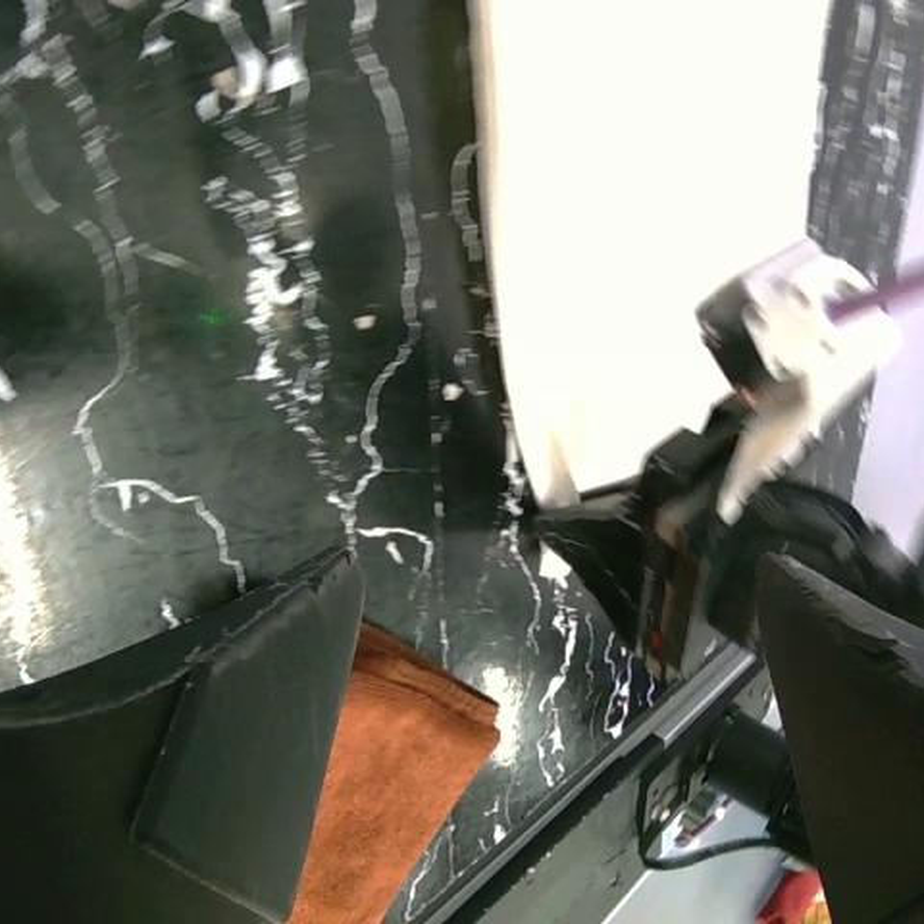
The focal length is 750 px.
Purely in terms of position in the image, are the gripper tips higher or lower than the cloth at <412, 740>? higher
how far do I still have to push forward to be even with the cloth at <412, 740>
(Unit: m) about 0.023m
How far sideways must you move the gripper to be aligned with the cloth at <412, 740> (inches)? 2.3in left
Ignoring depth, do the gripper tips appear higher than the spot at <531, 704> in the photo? yes
